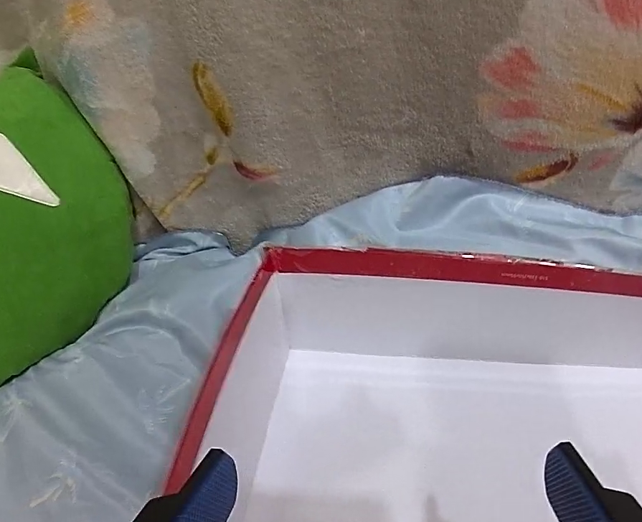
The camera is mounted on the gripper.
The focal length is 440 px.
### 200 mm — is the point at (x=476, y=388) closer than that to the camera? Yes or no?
No

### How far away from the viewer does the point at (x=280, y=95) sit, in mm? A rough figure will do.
Approximately 344 mm

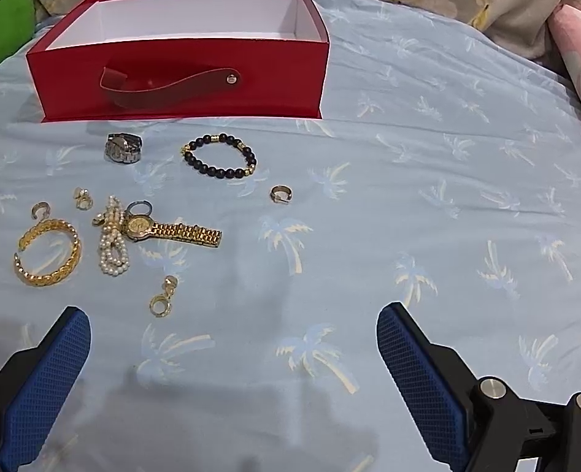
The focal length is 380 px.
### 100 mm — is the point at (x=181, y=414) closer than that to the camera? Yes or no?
No

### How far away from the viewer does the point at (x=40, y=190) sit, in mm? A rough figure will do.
Approximately 293 mm

